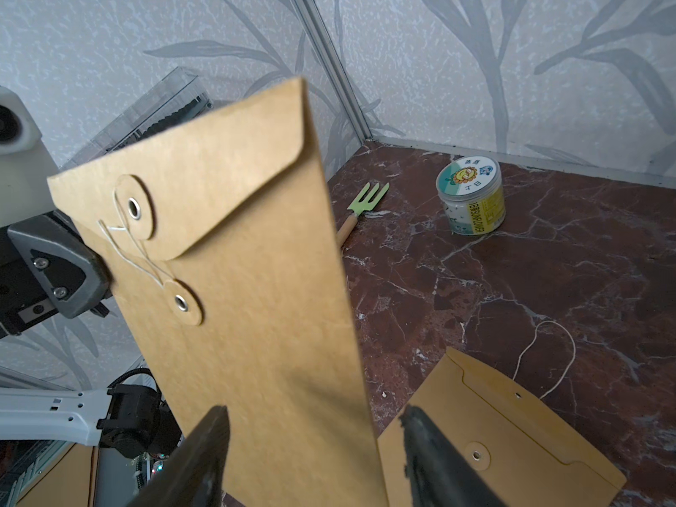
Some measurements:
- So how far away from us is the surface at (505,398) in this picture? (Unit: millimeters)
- That's 328 millimeters.
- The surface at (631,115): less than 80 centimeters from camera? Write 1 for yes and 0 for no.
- 1
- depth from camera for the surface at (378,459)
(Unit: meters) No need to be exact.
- Its depth is about 0.10 meters.
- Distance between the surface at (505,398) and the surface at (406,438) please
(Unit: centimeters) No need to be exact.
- My estimate is 29 centimeters.
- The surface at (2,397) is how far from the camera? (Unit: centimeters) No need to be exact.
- The camera is 34 centimeters from the surface at (2,397).
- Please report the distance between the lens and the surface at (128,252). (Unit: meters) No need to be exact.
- 0.13 meters or so.
